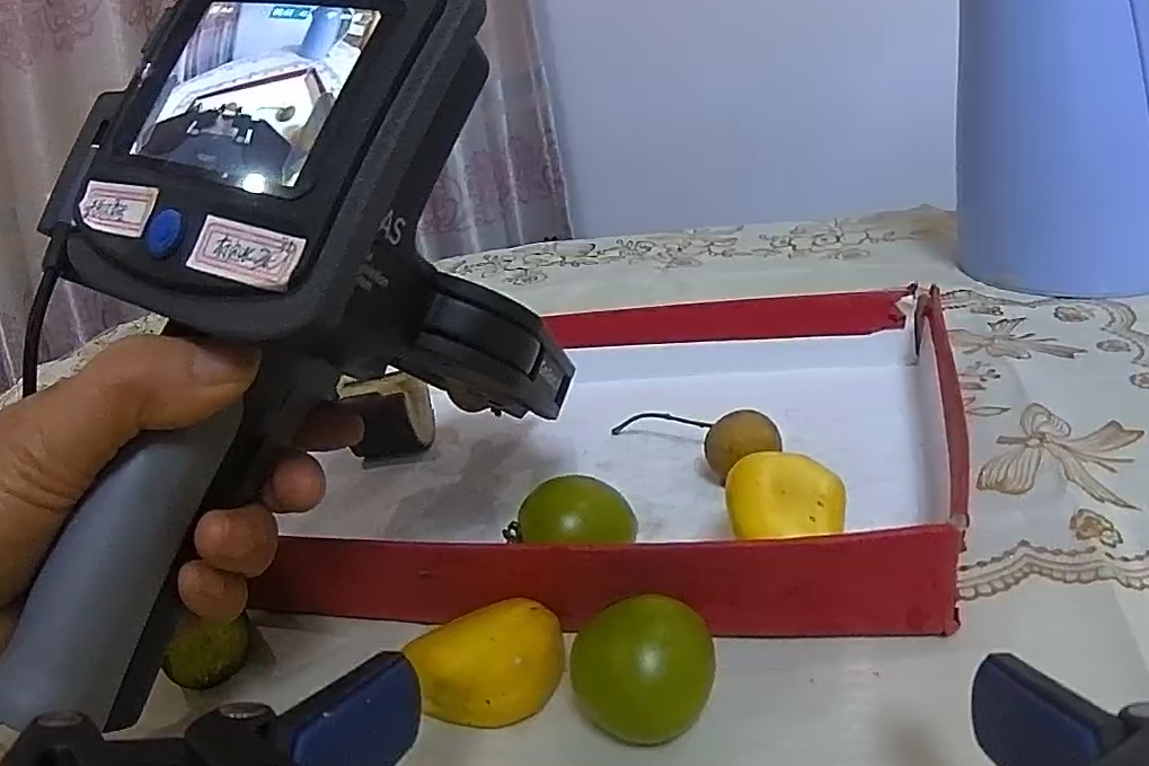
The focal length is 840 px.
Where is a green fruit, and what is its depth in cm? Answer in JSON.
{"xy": [643, 663], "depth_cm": 18.3}
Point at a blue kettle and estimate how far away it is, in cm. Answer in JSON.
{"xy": [1075, 174], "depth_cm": 42.3}
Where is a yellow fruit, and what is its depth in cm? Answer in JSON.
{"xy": [493, 663], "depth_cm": 19.7}
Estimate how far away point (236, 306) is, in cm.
14.6
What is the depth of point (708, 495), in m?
0.294
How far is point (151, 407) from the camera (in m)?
0.148
